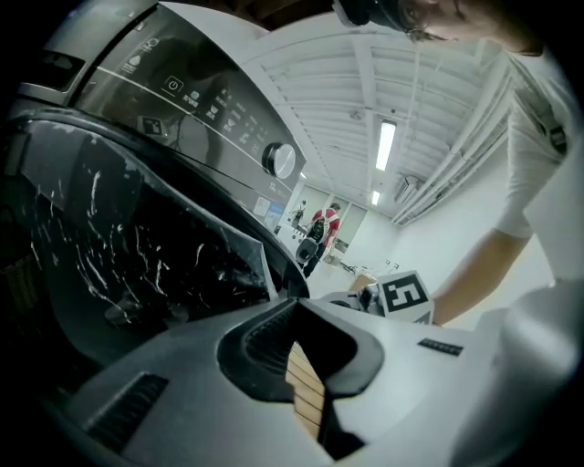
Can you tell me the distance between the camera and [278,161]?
8.85 inches

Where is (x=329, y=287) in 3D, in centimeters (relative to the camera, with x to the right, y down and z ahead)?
(121.2, 190.9, 446.5)

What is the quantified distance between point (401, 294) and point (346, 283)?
4.923 meters

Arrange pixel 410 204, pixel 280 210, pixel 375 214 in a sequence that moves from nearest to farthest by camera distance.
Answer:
1. pixel 280 210
2. pixel 410 204
3. pixel 375 214

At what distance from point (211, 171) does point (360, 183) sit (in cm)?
460.3

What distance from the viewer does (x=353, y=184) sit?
4260mm

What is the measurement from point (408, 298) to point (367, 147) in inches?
123.44

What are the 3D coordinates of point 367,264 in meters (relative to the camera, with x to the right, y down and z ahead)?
(2.578, 1.161, 4.493)

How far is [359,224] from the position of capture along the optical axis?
16.068ft

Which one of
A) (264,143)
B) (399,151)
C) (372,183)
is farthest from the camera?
(372,183)

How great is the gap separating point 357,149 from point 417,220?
2.715 metres

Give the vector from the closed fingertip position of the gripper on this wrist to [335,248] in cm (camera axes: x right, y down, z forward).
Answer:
(155.3, 56.8, 502.2)

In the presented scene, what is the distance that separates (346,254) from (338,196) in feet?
7.938

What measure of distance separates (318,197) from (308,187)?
73.2 centimetres

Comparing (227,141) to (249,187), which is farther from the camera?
(249,187)

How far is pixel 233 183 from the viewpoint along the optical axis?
0.618ft

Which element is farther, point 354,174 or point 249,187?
point 354,174

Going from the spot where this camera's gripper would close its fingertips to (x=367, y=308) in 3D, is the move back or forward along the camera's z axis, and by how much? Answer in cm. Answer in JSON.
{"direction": "forward", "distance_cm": 6.2}

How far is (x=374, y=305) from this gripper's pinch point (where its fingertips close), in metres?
0.130

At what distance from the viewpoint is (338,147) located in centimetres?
288.4

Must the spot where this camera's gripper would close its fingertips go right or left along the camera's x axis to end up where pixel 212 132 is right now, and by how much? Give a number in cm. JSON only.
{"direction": "left", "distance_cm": 10.6}

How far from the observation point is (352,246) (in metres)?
4.880

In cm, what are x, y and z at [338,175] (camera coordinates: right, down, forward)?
(144.2, -188.9, 426.8)

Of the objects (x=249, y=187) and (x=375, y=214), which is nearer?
(x=249, y=187)

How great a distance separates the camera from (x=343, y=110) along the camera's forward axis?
174.9 cm

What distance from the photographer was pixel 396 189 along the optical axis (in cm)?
302.5

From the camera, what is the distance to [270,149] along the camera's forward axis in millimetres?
214
